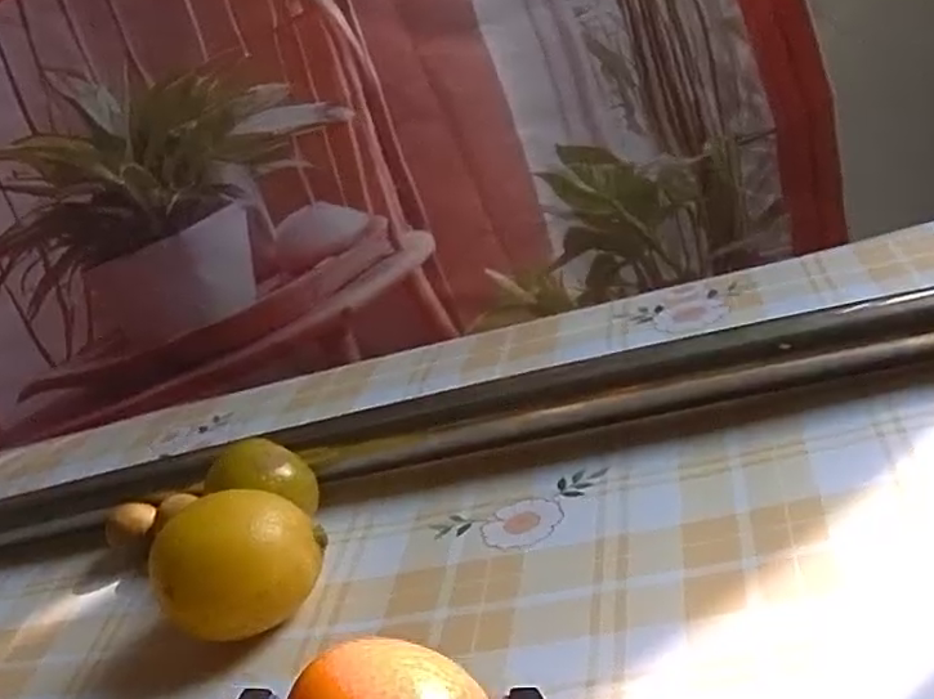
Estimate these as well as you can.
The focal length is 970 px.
**With the gripper fingers opening to 3 cm, is the lemon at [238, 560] too wide to fit between them? Return JSON.**
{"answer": true}

**Should the lemon be slid right or left to be centred horizontally, assuming the camera doesn't move? Return JSON.**
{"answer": "right"}

